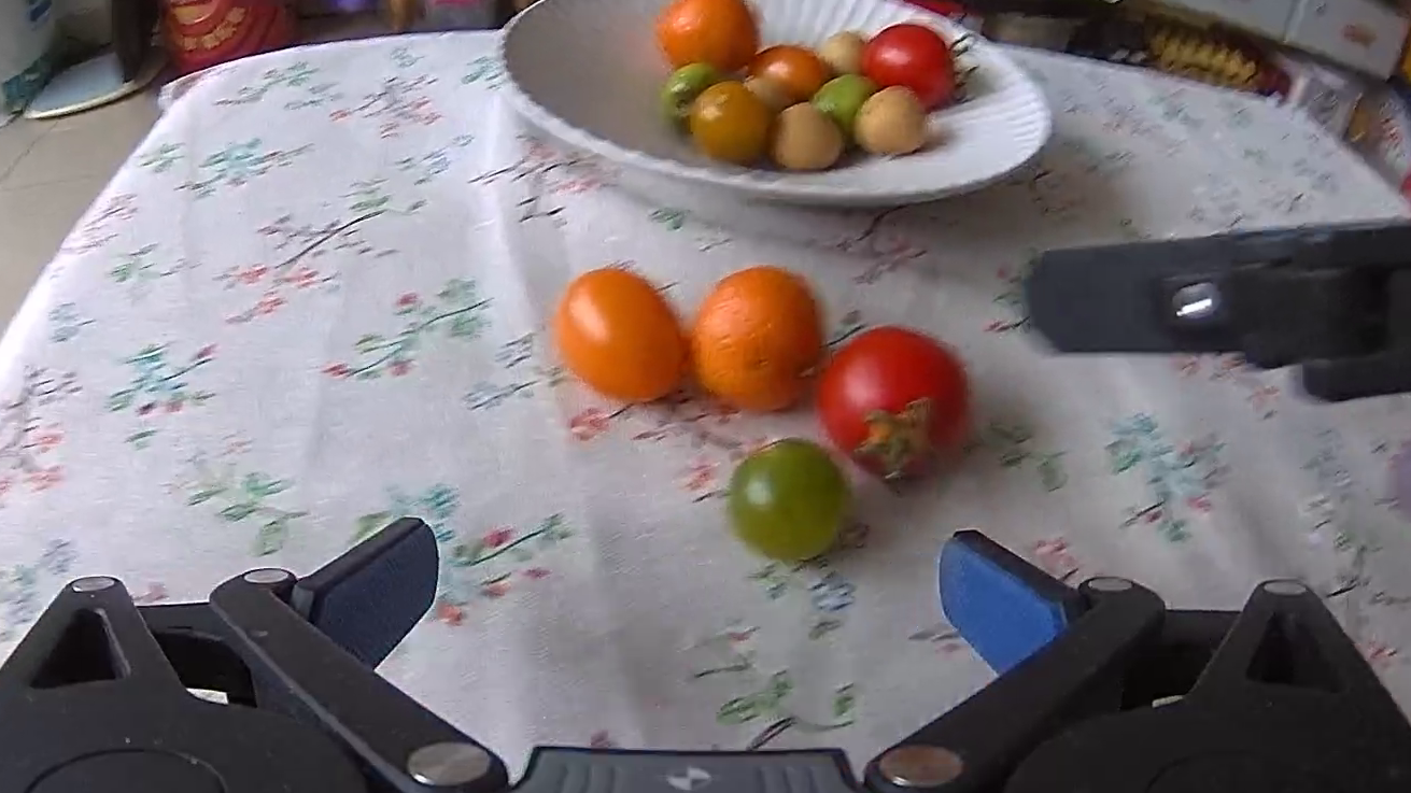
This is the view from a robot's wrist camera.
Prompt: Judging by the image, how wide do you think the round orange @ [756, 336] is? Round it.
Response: 3cm

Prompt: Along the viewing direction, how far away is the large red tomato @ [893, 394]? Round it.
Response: 18cm

